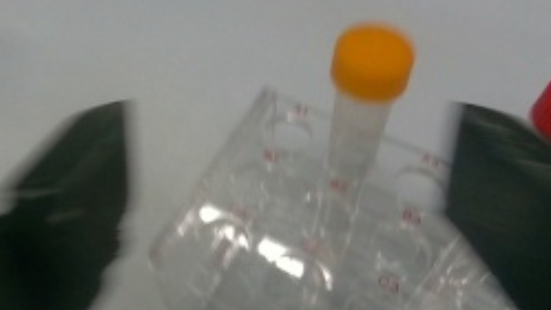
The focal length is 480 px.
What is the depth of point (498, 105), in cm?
27.1
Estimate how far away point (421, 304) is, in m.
0.132
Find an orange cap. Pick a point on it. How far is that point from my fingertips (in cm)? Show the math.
Where the fingertips would meet: pixel (278, 136), depth ≈ 11.2 cm
Orange cap: pixel (372, 58), depth ≈ 12.2 cm
Forward = object depth − fingertip depth = 12.2 − 11.2 = 1.0 cm
Right of the fingertips ≈ 2.5 cm
Down from the fingertips ≈ -1.9 cm
Distance = √(forward² + right² + down²) = √(1.0² + 2.5² + (-1.9)²) = 3.3 cm
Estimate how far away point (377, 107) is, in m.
0.127
